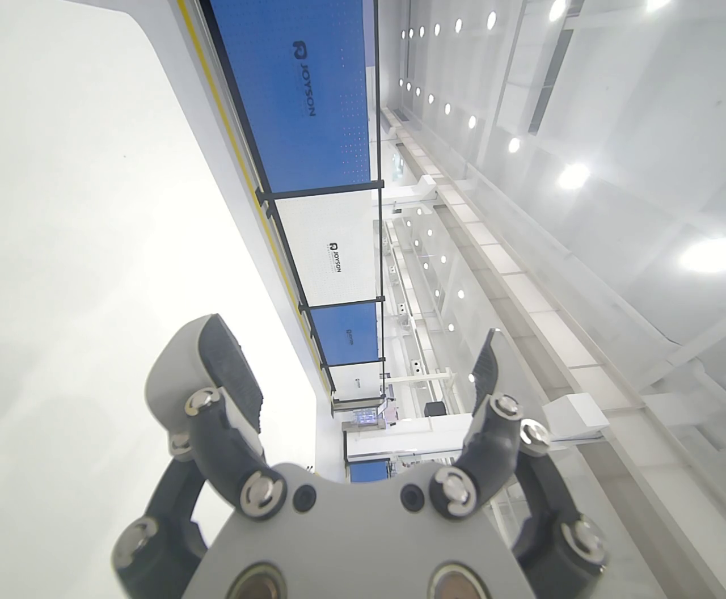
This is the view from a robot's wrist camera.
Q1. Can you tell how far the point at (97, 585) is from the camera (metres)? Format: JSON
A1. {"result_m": 0.17}

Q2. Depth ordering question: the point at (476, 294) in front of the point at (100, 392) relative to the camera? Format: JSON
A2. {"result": false}

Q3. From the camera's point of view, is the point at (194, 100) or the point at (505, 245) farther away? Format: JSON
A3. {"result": "point at (505, 245)"}

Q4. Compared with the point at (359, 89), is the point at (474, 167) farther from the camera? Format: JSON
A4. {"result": true}

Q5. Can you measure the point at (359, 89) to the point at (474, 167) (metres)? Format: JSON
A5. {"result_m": 3.56}

